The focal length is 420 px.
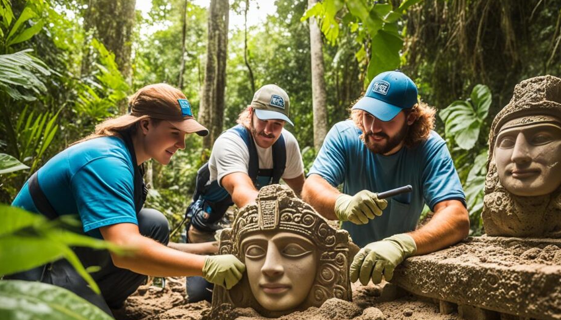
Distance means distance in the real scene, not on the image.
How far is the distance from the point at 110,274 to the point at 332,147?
146cm

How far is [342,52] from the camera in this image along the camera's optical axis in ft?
21.1

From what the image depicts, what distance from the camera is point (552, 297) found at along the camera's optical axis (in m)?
1.20

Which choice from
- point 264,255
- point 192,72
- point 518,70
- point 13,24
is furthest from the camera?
point 192,72

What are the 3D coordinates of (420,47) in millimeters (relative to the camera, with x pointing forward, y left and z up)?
(5192, -1725, 1382)

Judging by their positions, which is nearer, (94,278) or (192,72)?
(94,278)

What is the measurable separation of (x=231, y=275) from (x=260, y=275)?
136mm

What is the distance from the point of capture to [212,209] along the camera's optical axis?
3217 millimetres

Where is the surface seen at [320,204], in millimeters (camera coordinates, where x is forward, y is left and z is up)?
(2324, -220, -245)

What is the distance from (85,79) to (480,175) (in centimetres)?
405

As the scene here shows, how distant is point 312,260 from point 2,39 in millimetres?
2749

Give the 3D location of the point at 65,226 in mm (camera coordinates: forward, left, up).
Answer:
(1401, 703, -218)

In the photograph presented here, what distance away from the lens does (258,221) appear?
201 centimetres

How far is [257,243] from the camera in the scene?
78.9 inches

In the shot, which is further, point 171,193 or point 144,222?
point 171,193

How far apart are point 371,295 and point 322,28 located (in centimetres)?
145

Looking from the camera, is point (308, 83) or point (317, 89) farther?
point (308, 83)

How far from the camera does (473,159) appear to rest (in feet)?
14.3

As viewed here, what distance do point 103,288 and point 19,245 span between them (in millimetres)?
2058

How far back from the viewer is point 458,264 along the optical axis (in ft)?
5.10

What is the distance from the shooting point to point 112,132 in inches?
84.7

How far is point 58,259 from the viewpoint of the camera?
2.25m

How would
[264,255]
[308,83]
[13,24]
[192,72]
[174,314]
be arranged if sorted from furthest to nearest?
[192,72] → [308,83] → [13,24] → [174,314] → [264,255]
